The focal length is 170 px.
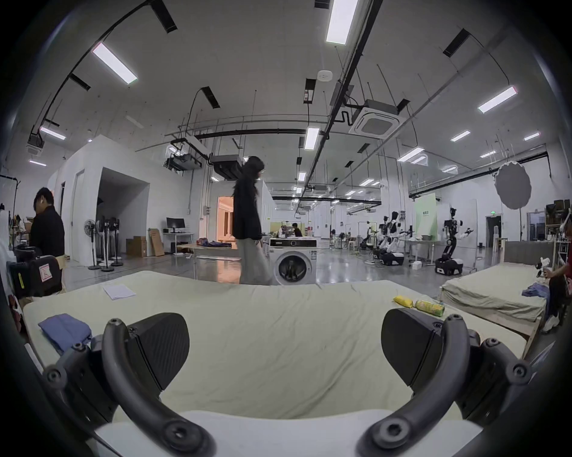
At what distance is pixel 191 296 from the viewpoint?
0.793 metres

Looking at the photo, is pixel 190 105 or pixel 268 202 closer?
pixel 190 105

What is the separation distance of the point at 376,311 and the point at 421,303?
250 mm

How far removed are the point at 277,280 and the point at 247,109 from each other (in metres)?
6.001

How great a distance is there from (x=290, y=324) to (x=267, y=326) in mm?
93

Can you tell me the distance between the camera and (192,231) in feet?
20.387

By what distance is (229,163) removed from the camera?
5633 millimetres

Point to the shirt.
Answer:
(63,330)

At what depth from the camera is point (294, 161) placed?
880.1 centimetres

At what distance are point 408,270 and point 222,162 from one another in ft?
21.755

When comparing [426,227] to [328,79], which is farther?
[426,227]

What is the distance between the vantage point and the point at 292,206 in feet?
27.273

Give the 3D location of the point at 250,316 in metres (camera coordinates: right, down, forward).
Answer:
(-0.153, 0.378, 0.667)

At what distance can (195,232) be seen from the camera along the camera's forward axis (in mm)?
6219

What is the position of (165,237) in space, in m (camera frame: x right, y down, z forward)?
(-4.266, 0.331, 5.147)

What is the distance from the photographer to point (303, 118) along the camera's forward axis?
566.0cm

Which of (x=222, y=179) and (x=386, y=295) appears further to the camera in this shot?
(x=222, y=179)

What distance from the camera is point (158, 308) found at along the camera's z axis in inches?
23.16
